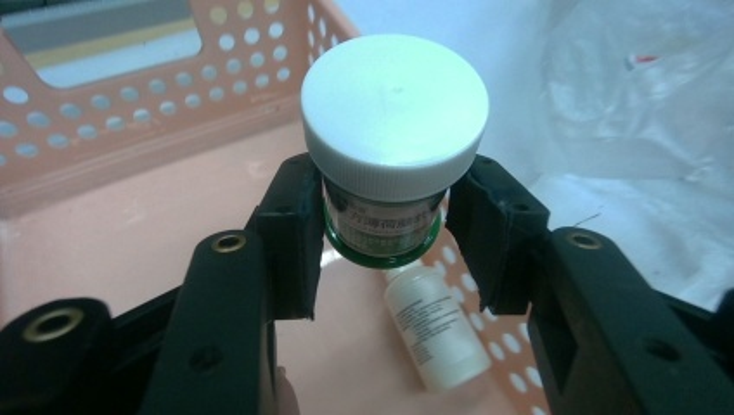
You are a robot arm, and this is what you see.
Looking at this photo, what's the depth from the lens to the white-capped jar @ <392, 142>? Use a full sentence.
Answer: The z-distance from the camera to the white-capped jar @ <392, 142> is 69 mm.
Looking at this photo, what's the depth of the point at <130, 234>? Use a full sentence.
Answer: The z-distance from the camera to the point at <130, 234> is 205 mm.
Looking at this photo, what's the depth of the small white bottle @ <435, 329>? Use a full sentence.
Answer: The z-distance from the camera to the small white bottle @ <435, 329> is 161 mm.
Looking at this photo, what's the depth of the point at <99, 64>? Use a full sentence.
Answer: The z-distance from the camera to the point at <99, 64> is 276 mm.
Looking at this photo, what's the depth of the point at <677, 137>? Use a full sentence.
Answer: The z-distance from the camera to the point at <677, 137> is 269 mm.
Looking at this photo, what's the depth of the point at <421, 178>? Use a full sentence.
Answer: The z-distance from the camera to the point at <421, 178> is 69 mm.
